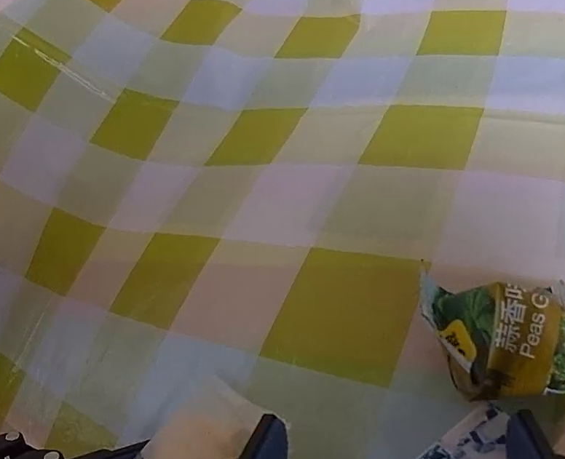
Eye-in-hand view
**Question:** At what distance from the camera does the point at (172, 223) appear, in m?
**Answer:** 0.267 m

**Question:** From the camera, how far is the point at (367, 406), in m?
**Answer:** 0.142 m

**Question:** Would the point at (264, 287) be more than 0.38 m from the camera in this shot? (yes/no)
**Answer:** no

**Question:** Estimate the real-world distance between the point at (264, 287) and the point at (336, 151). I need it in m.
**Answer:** 0.090 m

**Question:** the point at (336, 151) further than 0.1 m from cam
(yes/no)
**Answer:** yes

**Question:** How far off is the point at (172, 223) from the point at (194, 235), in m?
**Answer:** 0.026 m

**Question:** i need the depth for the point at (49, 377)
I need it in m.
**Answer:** 0.233 m

